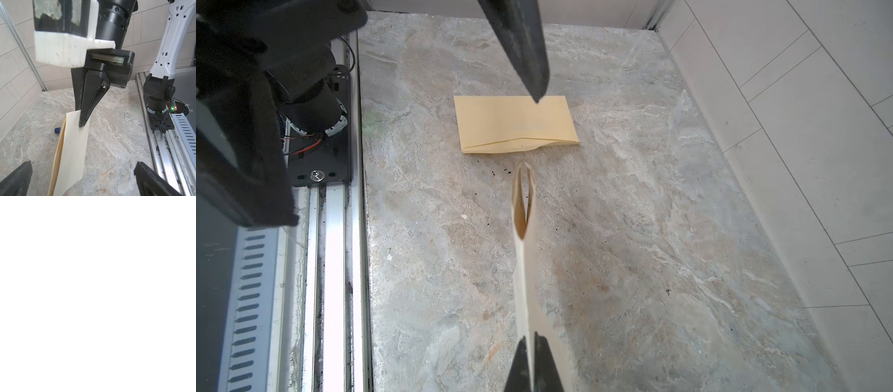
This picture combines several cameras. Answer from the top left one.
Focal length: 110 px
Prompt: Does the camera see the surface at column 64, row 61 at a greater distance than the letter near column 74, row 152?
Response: No.

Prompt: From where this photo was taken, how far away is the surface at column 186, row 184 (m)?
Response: It's 0.302 metres away.

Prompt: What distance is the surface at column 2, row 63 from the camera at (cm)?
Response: Close to 59.2 centimetres.

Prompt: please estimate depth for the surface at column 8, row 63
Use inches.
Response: The camera is 24.6 inches from the surface at column 8, row 63.

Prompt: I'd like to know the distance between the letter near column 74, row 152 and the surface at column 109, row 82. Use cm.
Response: I'd say 11.6 centimetres.

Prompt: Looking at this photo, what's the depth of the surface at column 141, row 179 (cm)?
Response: Roughly 9.2 centimetres from the viewpoint.

